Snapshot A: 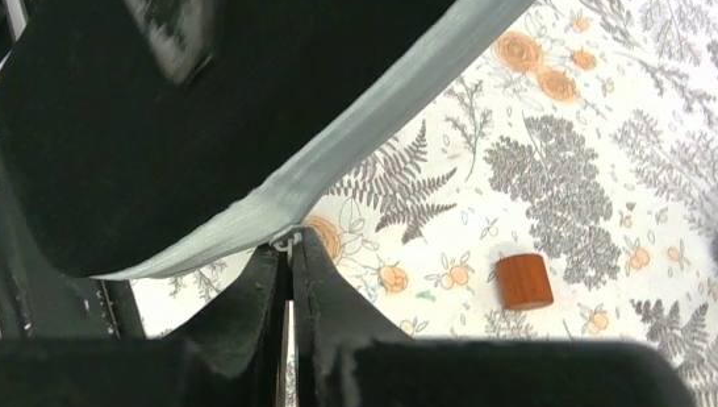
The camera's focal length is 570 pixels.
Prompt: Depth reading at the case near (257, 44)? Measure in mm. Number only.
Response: 103

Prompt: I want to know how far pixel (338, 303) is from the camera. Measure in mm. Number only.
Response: 94

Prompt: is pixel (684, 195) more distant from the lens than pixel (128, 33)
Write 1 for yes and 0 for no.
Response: 1

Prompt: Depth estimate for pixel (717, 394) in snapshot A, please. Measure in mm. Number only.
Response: 385

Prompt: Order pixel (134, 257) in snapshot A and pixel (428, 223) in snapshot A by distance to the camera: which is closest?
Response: pixel (134, 257) in snapshot A

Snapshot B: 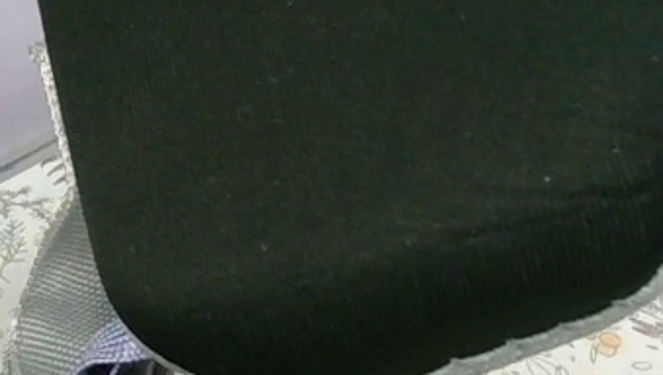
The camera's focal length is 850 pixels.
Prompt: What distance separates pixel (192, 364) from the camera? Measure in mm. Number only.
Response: 98

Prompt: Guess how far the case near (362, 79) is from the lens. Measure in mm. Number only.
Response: 95

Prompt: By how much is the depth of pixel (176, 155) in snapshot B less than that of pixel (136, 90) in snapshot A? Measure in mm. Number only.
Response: 21

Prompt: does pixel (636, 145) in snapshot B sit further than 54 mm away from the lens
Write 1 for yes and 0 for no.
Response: 1

